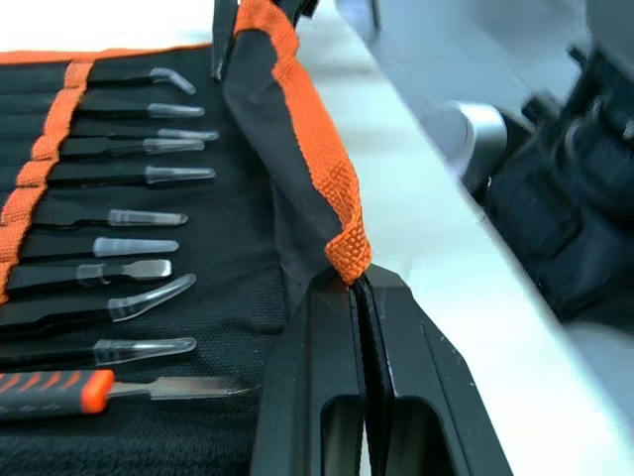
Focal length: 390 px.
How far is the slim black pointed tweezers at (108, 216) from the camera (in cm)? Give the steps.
True size ≈ 5.2 cm
Edge pixels: (35, 212), (186, 221)
Size in pixels = sqrt((186 - 35)^2 + (221 - 212)^2) = 151 px
Distance = focal length * true size / size in pixels = 390 * 5.2 / 151 = 13.4 cm
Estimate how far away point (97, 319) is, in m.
0.11
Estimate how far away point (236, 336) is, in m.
0.11
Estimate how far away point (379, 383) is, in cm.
6.1
